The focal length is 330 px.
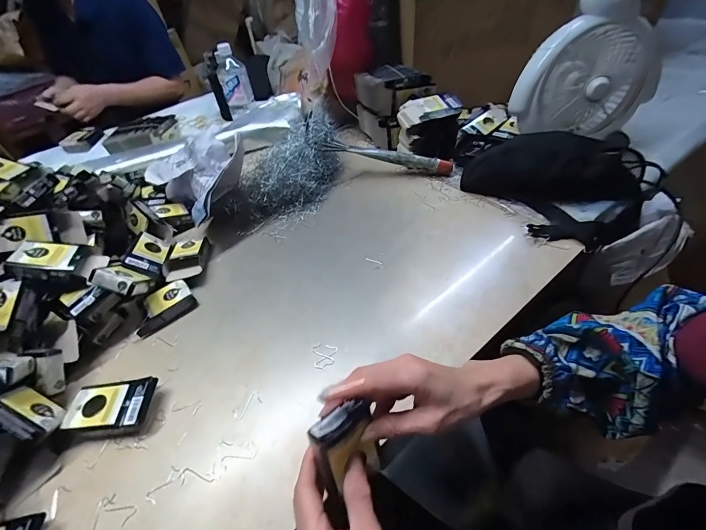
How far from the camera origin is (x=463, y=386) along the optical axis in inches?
11.46

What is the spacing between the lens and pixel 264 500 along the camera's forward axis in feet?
1.067

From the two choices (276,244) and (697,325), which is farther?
(276,244)

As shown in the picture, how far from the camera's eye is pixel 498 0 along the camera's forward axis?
24.76 inches

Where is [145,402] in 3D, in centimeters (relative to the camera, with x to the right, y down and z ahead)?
(-24.2, 16.0, 38.6)

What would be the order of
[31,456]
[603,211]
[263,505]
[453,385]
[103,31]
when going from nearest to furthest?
[453,385] < [263,505] < [31,456] < [603,211] < [103,31]

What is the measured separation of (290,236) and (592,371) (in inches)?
17.96

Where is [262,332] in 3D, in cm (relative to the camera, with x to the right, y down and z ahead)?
(-12.5, 9.3, 45.6)

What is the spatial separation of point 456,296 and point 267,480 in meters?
0.319

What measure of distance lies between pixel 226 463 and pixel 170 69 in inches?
49.64

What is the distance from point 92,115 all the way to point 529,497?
1386mm

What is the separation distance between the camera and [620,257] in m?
0.539

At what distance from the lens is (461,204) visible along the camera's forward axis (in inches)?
24.05

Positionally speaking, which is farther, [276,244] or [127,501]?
[276,244]

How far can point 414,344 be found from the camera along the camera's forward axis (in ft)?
1.390

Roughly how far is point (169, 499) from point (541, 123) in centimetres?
86.6

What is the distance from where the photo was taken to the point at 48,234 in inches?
19.07

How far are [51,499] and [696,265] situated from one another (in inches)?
70.11

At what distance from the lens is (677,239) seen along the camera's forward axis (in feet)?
1.814

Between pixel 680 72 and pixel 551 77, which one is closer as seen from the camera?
pixel 551 77

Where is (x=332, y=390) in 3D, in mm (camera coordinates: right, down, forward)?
(-17, 101, 266)

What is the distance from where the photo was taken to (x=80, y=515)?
0.330 meters

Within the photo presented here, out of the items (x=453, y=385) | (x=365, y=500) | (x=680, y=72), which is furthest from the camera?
(x=680, y=72)
